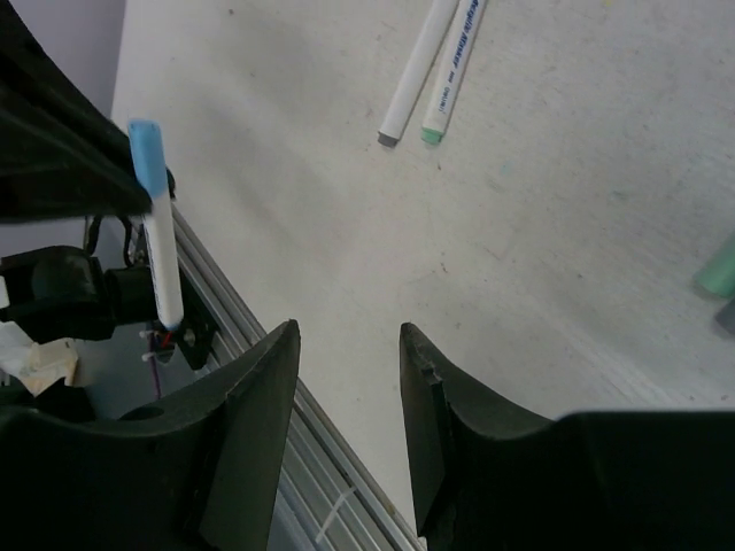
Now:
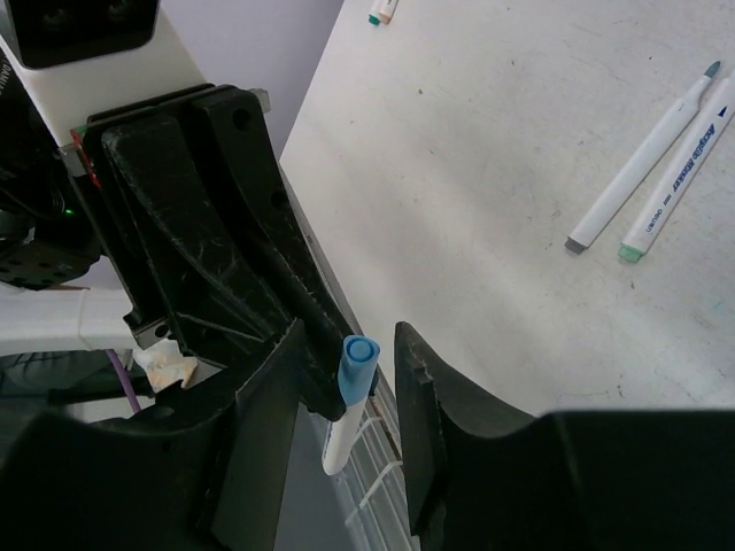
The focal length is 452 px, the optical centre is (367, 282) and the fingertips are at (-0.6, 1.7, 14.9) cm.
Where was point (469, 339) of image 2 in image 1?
[317, 254]
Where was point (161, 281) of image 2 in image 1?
out of view
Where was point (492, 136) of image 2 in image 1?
[302, 46]
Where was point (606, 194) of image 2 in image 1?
[403, 83]
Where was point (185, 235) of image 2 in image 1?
out of view
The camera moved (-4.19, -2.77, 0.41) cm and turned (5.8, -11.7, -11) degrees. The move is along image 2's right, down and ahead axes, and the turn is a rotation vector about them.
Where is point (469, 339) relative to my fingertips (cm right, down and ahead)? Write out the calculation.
In image 1: (317, 254)
Lens distortion: small
With the camera's turn undone = (317, 254) rotated by (-5.8, 11.7, 11) degrees = (411, 300)
Disparity in x = 411 - 469 = -58 px
Pixels from centre = 411 - 367 = 44 px
Depth = (focal length · move right - pixels from centre · move ahead) / disparity = (452 · (-4.19) - 44 · 0.41) / (-58) = (-1893.88 - 18.04) / (-58) = -1911.92 / (-58) = 33.0 cm
Right of the camera = (x - centre x) · depth / focal length = (469 - 367) · 33.0 / 452 = 7.4 cm
Down from the camera = (y - centre y) · depth / focal length = (339 - 282) · 33.0 / 452 = 4.2 cm
From the fingertips = (right, down, depth) - fingertips = (7.4, 4.2, 33.0) - (-0.6, 1.7, 14.9) = (8.0, 2.5, 18.1) cm
Between the fingers? no
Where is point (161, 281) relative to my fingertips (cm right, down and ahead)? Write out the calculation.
In image 1: out of view, so can't triangulate
Depth ≈ 17.0 cm
Right of the camera = (x - centre x) · depth / focal length = (161 - 367) · 17.0 / 452 = -7.7 cm
Down from the camera = (y - centre y) · depth / focal length = (281 - 282) · 17.0 / 452 = 0.0 cm
From the fingertips = (right, down, depth) - fingertips = (-7.7, 0.0, 17.0) - (-0.6, 1.7, 14.9) = (-7.1, -1.7, 2.1) cm
Between the fingers? no
